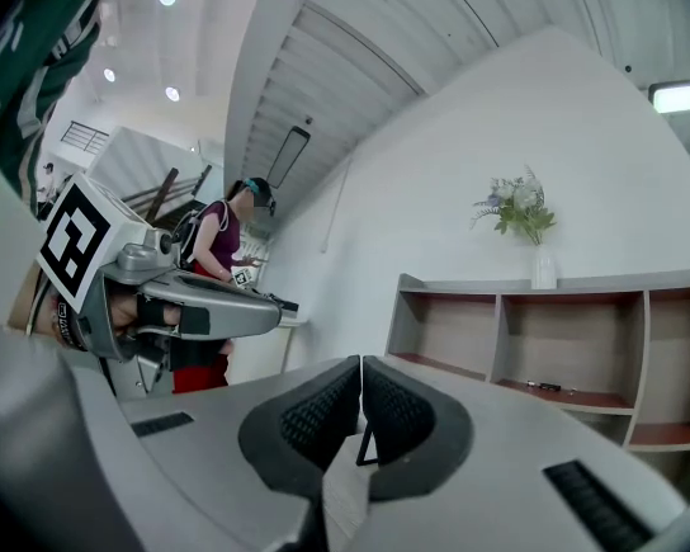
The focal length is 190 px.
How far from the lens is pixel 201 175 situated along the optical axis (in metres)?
4.638

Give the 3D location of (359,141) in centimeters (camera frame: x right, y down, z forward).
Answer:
(13.9, -148.1, 181.7)

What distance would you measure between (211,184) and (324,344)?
6108mm

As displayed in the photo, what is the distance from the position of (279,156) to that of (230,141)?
2.514 feet

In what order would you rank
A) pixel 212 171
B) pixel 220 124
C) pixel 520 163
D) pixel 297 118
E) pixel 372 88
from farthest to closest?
1. pixel 212 171
2. pixel 220 124
3. pixel 297 118
4. pixel 372 88
5. pixel 520 163

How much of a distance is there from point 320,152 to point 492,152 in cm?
209.1

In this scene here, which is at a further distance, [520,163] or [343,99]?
[343,99]

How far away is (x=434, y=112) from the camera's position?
0.917 meters

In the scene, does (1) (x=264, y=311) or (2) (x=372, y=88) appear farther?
(2) (x=372, y=88)

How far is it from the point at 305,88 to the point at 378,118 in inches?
30.22

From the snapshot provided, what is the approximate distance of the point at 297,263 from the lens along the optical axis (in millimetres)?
2179

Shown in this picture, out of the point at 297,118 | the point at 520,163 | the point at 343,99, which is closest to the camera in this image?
the point at 520,163

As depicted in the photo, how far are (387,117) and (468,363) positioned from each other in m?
2.035

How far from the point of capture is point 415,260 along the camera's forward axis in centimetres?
79.0

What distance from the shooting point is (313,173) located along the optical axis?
8.268 feet

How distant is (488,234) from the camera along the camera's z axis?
21.14 inches

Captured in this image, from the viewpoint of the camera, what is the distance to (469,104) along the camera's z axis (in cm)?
68.3

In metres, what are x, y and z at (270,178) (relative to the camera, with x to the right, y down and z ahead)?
(-0.993, -1.259, 2.259)

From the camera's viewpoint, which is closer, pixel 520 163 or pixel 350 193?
pixel 520 163

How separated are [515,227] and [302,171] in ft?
9.019

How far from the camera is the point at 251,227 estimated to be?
5.089 meters

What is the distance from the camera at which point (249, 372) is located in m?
0.974

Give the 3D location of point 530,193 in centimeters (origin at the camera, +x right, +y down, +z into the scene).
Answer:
(45.3, -19.7, 32.0)
